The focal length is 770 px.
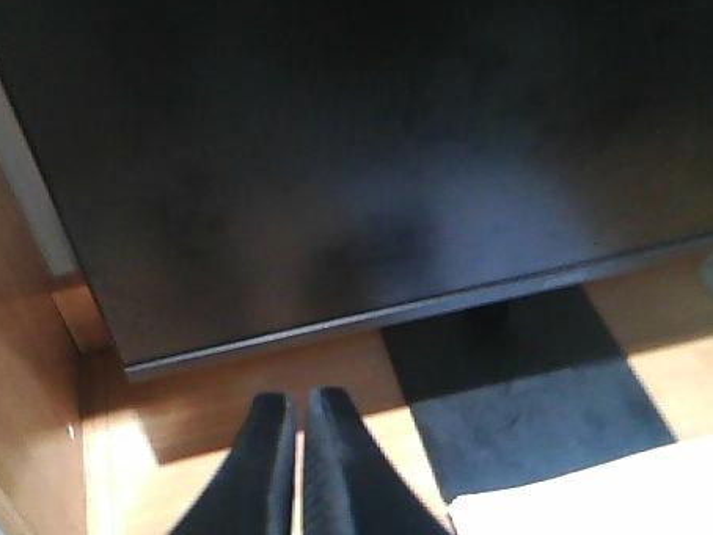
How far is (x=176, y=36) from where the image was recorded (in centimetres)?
32.5

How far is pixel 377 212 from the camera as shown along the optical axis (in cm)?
42.9

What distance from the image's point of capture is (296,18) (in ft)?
1.095

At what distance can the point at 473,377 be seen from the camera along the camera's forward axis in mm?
611

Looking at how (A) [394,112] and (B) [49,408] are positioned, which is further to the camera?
(B) [49,408]

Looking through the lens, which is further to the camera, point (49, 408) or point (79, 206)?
point (49, 408)

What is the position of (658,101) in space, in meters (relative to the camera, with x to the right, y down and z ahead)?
(0.159, -0.088, 0.426)

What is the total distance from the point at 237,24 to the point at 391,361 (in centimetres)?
35.9

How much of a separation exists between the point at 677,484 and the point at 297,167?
32.8cm

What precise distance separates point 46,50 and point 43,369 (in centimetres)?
28.2

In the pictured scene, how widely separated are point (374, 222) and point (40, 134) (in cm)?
18.2

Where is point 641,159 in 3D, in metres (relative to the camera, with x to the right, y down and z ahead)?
(0.160, -0.061, 0.453)

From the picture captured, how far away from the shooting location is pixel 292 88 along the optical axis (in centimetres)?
35.7

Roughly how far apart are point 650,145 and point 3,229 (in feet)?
1.328

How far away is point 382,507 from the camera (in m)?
0.084

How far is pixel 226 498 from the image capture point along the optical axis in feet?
0.281

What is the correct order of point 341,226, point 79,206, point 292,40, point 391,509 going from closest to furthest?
point 391,509, point 292,40, point 79,206, point 341,226

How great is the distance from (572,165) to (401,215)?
0.324 feet

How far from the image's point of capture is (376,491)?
0.287ft

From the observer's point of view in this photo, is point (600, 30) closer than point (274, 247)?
Yes

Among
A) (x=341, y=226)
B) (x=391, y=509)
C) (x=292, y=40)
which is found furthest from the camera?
(x=341, y=226)

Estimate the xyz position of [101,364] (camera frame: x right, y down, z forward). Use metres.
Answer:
(-0.217, 0.083, 0.651)

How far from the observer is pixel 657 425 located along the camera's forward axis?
1.899ft
